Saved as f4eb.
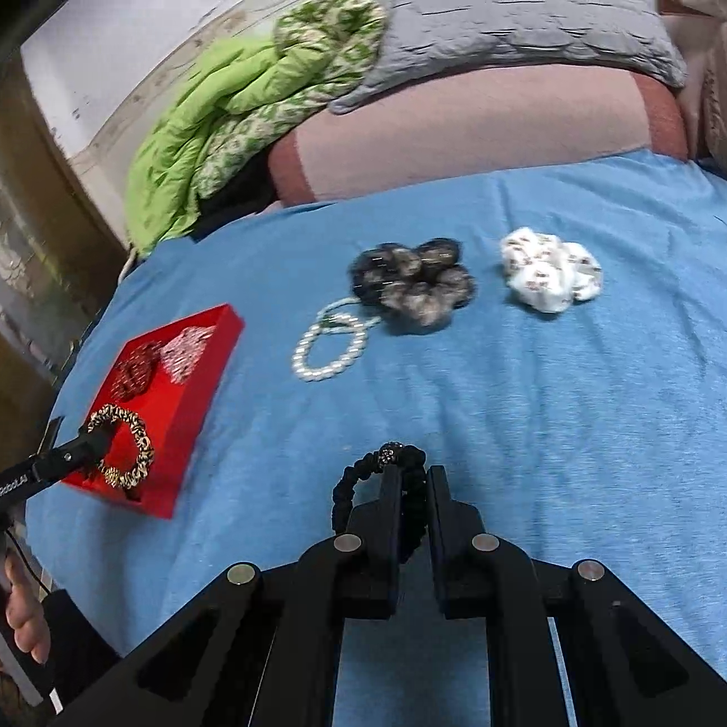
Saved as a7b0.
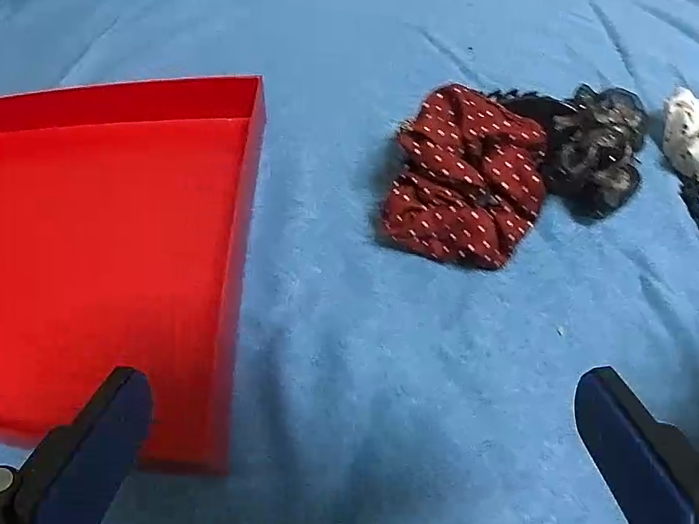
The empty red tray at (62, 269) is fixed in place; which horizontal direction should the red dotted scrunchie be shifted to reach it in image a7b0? Left
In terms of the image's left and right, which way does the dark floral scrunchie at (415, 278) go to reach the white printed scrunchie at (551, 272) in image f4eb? Right
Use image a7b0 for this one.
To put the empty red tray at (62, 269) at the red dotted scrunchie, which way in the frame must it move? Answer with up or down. Up
